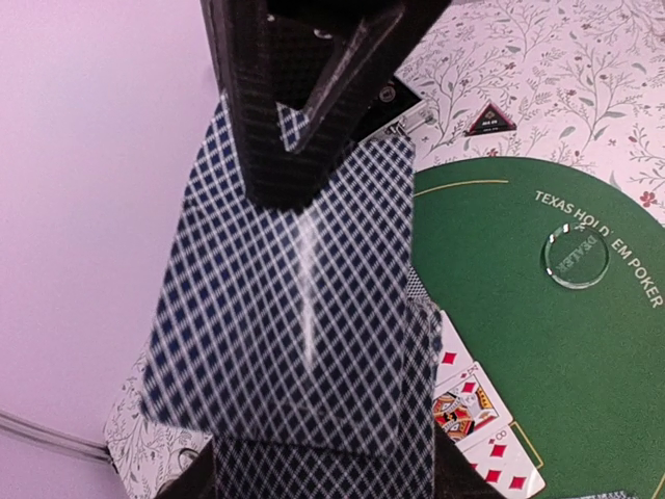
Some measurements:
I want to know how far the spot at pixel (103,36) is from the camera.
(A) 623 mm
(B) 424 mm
B
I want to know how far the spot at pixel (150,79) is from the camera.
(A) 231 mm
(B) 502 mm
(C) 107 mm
B
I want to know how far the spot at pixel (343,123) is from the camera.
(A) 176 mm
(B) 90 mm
B
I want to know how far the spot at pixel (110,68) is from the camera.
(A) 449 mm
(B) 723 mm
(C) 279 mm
A
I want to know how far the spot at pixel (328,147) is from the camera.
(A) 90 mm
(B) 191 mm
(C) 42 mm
A
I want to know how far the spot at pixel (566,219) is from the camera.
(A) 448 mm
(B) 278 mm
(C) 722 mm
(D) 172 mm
B
